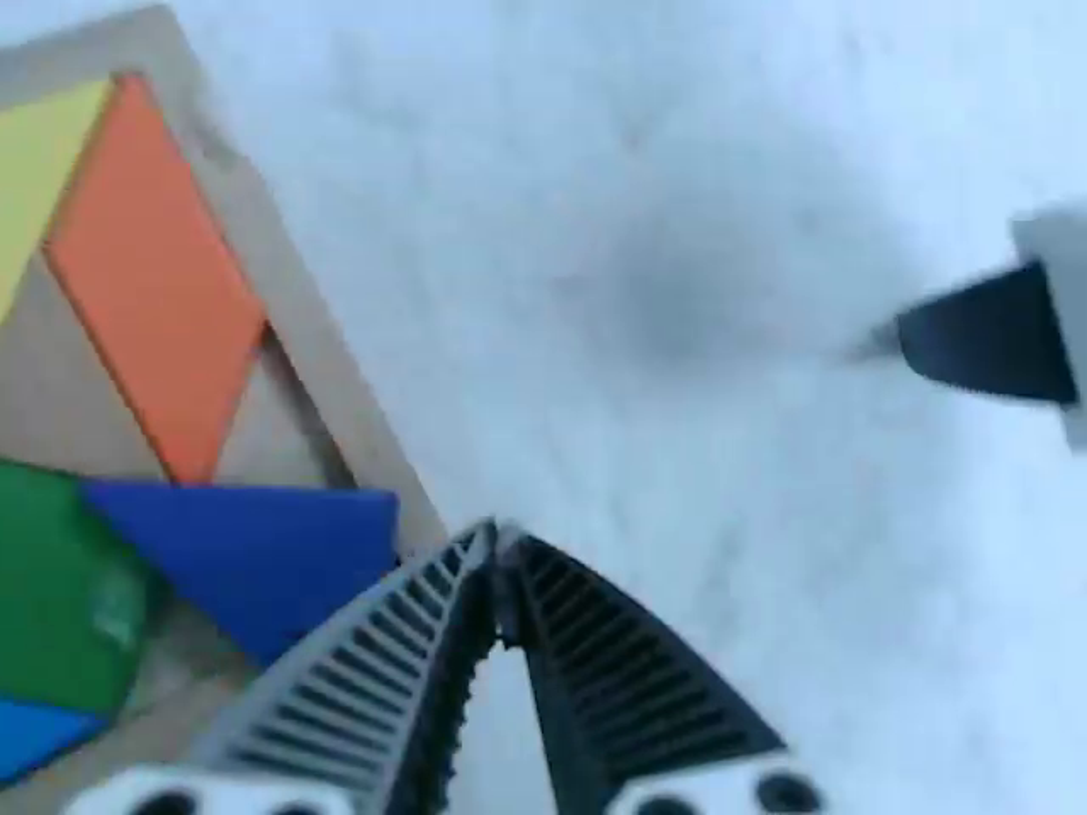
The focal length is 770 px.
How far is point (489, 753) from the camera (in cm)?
14.8
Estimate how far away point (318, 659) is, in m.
0.09
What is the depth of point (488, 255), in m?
0.15
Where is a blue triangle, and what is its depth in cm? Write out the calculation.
Position in the image: (257, 544)
Endpoints: (236, 644), (242, 488)
Apparent span = √((242 − 236)² + (644 − 488)²) = 156 px
True span ≈ 2.5 cm
Distance = focal length × true span ÷ apparent span = 770 × 2.5 ÷ 156 = 12.3 cm
